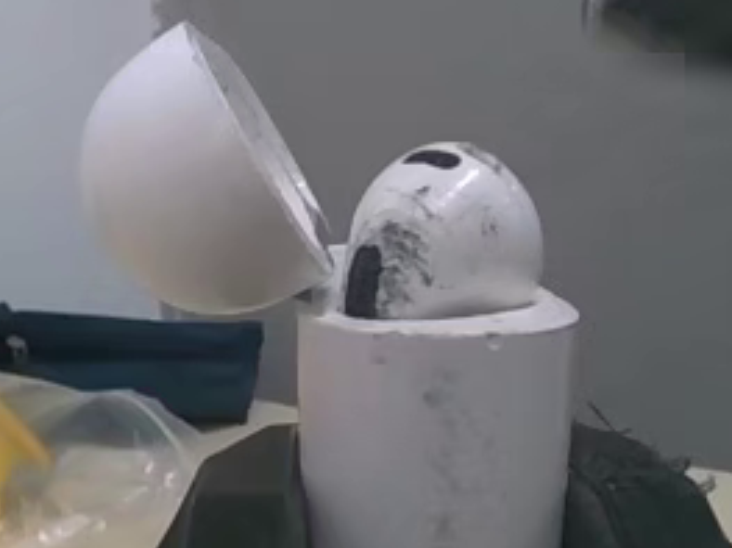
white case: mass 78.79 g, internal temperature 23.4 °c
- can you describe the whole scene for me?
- a white case with a rounded flip-up lid is open in the middle, and a scuffed, glossy white piece with black patches is sitting in it. dark gripper fingers are on either side of the case at the bottom. behind it there's a plain grey wall, with a dark teal item and a clear plastic bag with something yellow in it off to the left.
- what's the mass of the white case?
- 78.79 g
- How far from the point at column 346, row 424 is the point at column 357, row 518 (meters)?
- About 0.007 metres.
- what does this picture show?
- it shows an open white case with a smudged white rounded piece inside, between two dark gripper fingers in front of a grey wall.
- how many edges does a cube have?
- a cube has 12 edges.
- Would the earbud case at column 432, row 488 be more than 0.2 metres from the camera in this shot?
- Nope
- For the log: distance between the point at column 193, row 193 and the earbud case at column 432, row 488 (meters)?
- approx 0.027 metres
- Where along the depth axis is the point at column 446, row 471, counting from the camera (meters)?
- 0.075 metres.
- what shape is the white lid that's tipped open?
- a rounded dome
